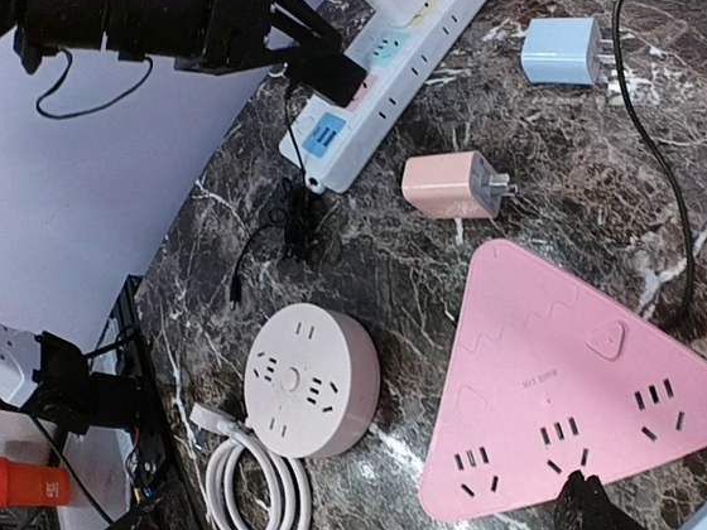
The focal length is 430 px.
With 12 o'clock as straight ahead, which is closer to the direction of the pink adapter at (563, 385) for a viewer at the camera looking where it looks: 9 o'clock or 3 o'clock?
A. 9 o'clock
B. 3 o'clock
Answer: B
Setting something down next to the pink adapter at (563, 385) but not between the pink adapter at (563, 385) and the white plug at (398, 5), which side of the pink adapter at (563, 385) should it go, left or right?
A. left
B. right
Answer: B
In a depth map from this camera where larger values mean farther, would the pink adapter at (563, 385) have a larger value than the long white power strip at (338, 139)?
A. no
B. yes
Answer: A
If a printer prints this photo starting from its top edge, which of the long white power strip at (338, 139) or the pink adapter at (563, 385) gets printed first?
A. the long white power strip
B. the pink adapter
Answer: A
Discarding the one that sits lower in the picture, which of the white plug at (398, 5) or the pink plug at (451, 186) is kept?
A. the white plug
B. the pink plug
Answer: A
